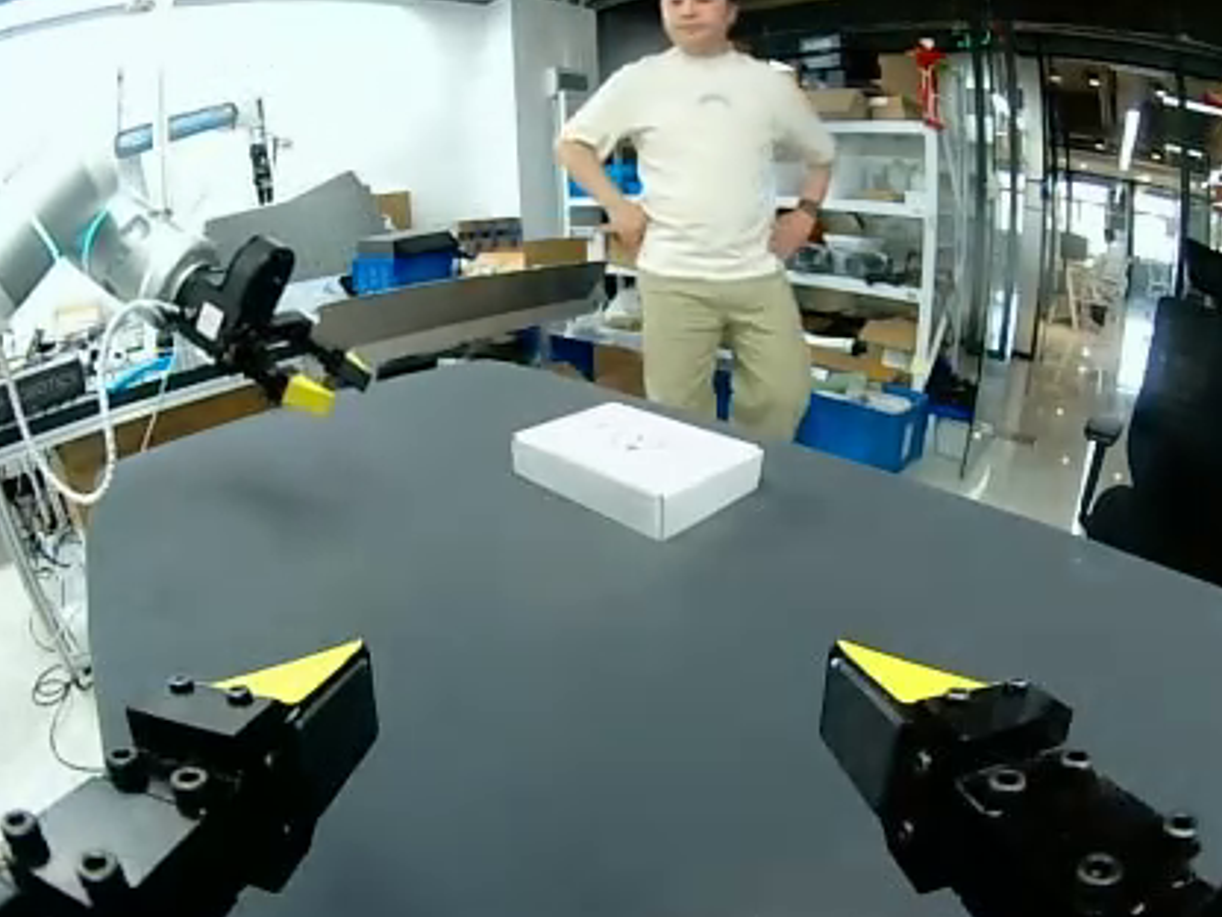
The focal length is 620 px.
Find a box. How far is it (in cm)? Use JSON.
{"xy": [635, 468], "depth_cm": 53.4}
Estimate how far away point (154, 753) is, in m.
0.06
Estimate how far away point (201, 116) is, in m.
1.36
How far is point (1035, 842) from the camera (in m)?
0.04
